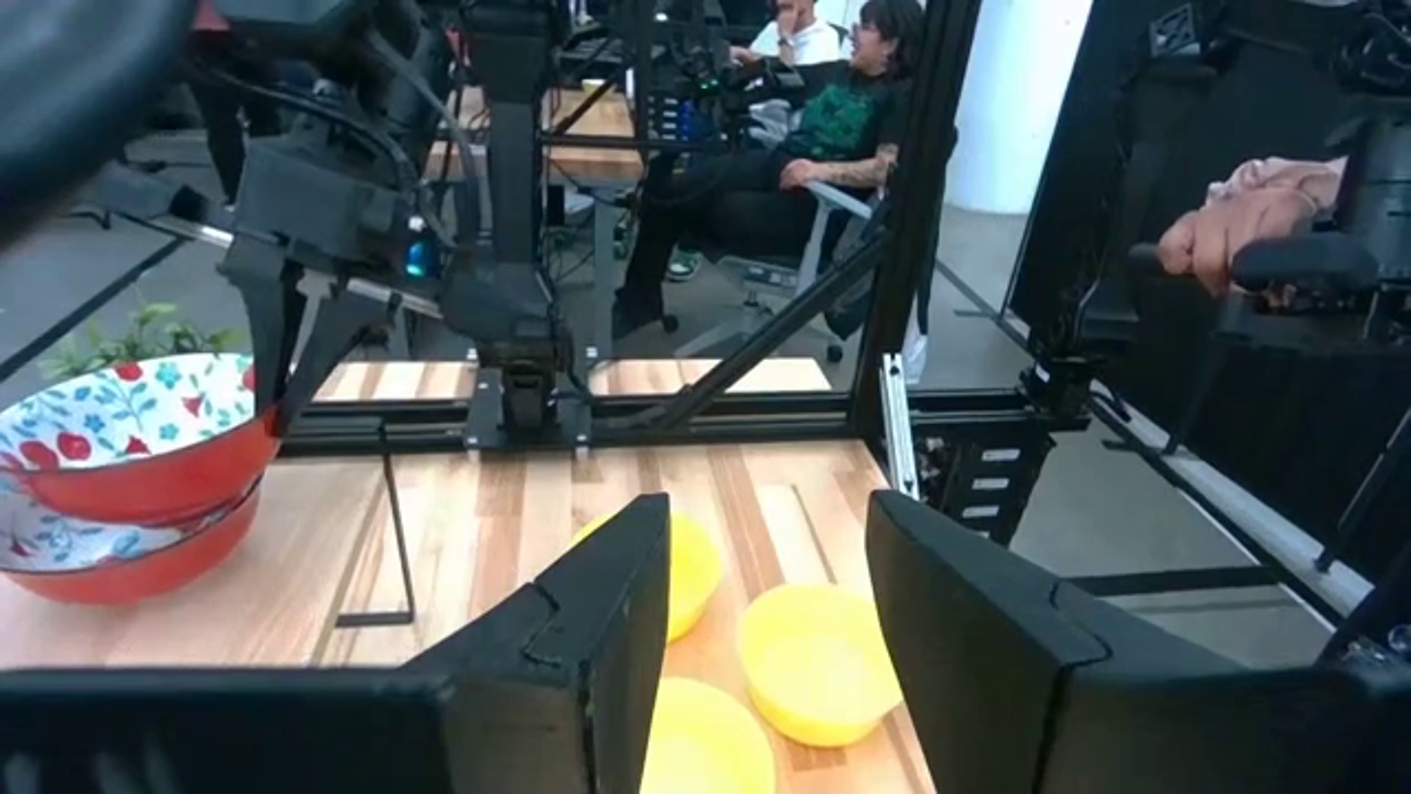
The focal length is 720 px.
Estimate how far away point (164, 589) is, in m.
0.328
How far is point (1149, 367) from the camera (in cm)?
251.4
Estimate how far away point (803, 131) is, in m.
2.036
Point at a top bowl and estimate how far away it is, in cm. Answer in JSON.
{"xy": [100, 444], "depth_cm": 36.5}
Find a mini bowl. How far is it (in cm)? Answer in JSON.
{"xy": [825, 691], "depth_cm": 50.1}
